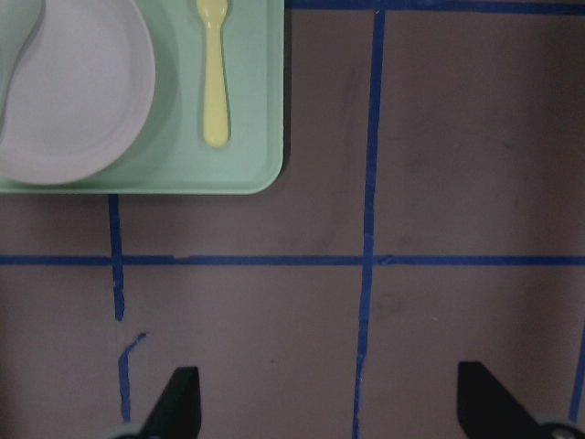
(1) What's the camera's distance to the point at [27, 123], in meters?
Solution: 0.380 m
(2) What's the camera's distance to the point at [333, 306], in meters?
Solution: 0.425 m
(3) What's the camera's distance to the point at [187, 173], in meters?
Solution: 0.394 m
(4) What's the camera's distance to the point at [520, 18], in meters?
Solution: 0.382 m
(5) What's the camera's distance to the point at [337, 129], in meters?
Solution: 0.394 m
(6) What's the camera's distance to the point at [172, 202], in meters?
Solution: 0.401 m
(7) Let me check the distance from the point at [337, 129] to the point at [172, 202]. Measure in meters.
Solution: 0.170 m
